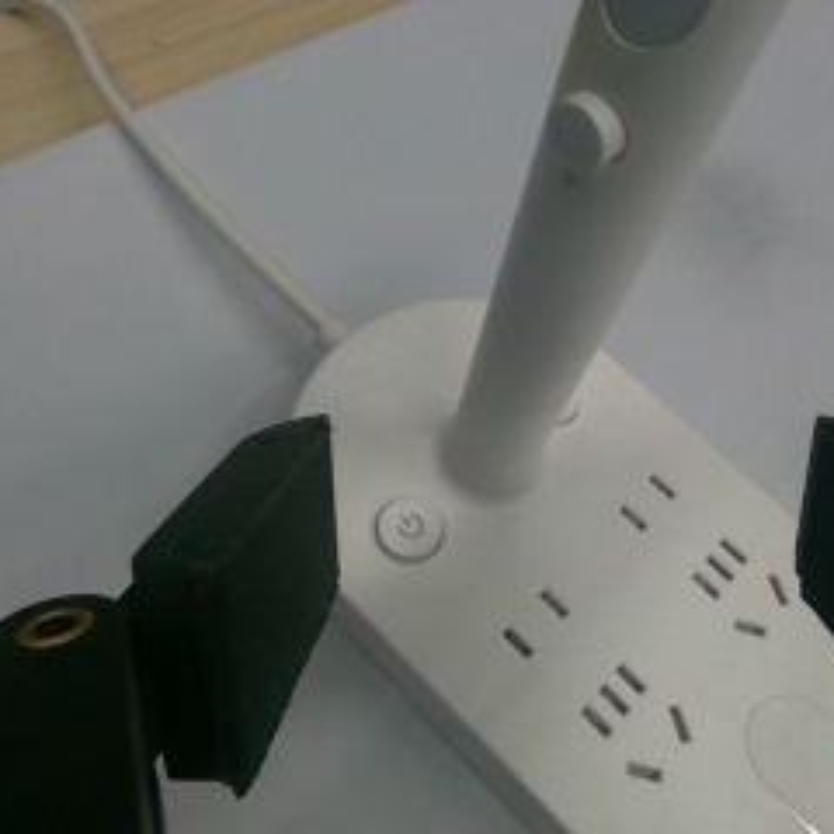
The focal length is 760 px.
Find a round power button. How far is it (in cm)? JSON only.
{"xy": [408, 529], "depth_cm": 17.5}
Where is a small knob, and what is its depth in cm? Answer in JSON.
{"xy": [585, 133], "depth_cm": 8.9}
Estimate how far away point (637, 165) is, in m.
0.093
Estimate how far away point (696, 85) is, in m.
0.084
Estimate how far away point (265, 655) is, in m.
0.076
